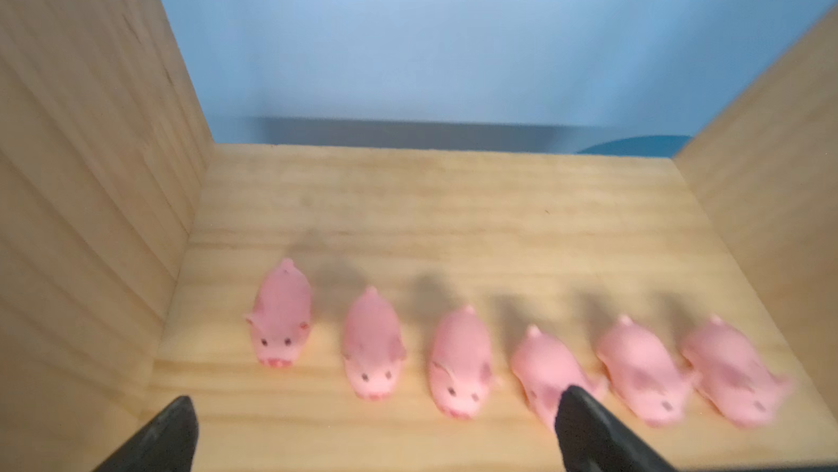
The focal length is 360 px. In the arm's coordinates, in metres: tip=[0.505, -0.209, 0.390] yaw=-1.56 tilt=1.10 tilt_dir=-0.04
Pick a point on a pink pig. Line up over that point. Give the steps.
Pink pig: pixel (739, 385)
Going straight down, the gripper lands at: (350, 444)
Gap right in the image ~ 0.195 m
Gap up in the image ~ 0.021 m
Image right, in the arm's axes = (cos(yaw), sin(yaw)) = (cos(-1.56), sin(-1.56)) = (0.011, -1.000)
Image up, in the arm's axes = (-sin(yaw), cos(yaw)) = (1.000, 0.011)
Move = gap right * image right + gap up * image up = 0.195 * (0.011, -1.000) + 0.021 * (1.000, 0.011) = (0.023, -0.195) m
Goal = tip + move = (0.505, -0.209) + (0.023, -0.195) = (0.528, -0.404) m
Distance to move = sqrt(0.023**2 + (-0.195)**2) = 0.196 m
Already lined up (within 0.02 m)? 0.196 >= 0.02, so no
